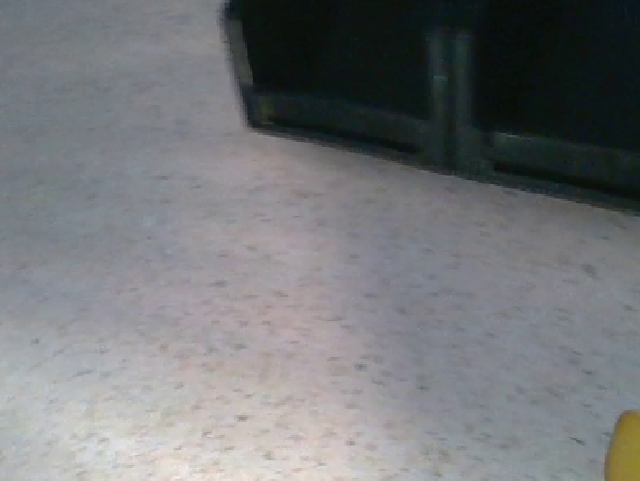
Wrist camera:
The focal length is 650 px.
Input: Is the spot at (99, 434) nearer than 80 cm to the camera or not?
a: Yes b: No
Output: a
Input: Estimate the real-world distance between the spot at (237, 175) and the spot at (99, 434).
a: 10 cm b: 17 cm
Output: b
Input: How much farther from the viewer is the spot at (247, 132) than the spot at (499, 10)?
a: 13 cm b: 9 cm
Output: a
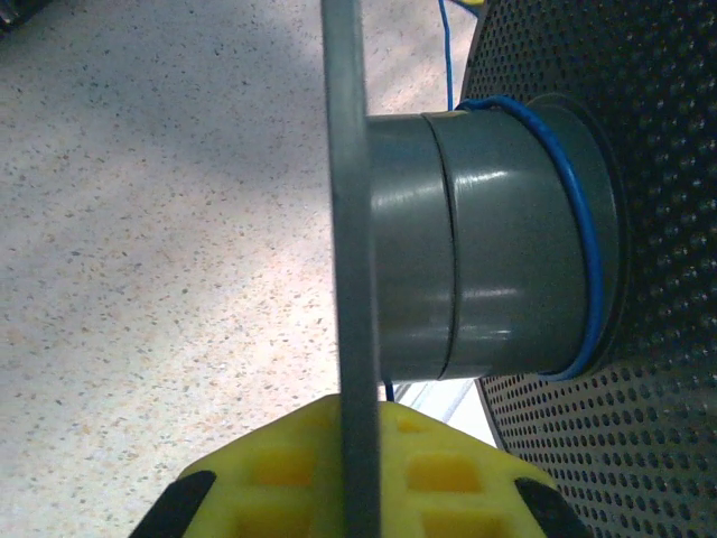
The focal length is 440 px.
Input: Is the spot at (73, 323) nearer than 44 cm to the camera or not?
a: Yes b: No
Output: a
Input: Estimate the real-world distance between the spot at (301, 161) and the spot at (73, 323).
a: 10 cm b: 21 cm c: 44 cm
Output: b
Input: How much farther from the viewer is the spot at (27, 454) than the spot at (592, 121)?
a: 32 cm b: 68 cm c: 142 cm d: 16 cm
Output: d
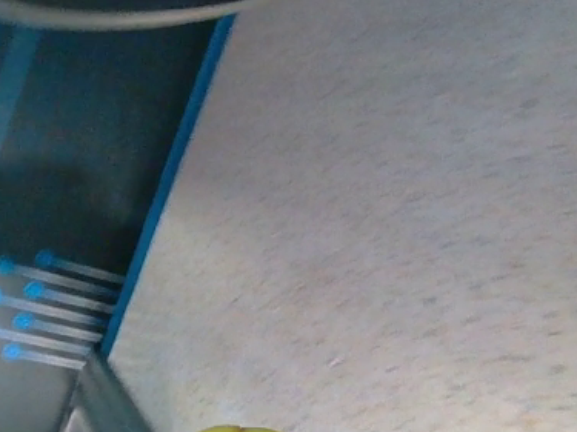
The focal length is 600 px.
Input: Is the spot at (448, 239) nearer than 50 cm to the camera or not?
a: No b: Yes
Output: b
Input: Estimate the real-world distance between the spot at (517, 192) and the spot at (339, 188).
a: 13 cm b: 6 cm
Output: a
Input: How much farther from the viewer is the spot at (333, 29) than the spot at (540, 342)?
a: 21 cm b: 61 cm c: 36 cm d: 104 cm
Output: a
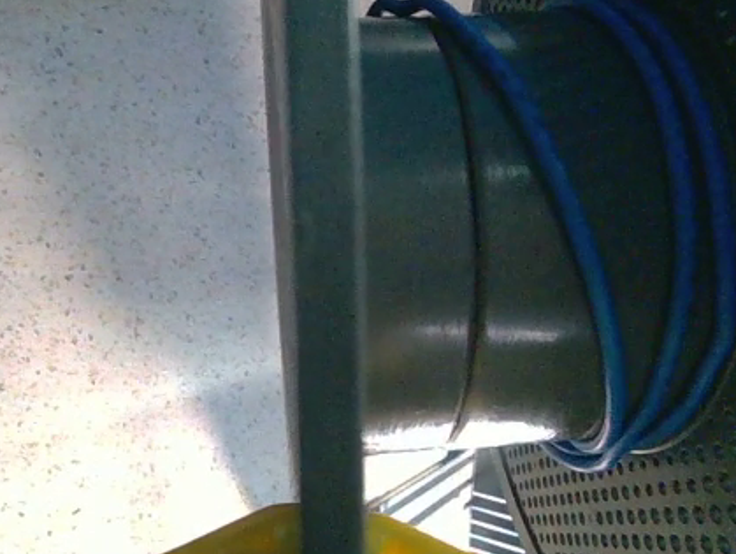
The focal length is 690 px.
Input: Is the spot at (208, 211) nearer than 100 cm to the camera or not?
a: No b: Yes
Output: b
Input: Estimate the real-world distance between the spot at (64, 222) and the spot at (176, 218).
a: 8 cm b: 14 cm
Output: a
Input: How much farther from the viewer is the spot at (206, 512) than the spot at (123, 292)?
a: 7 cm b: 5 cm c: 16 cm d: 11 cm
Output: a
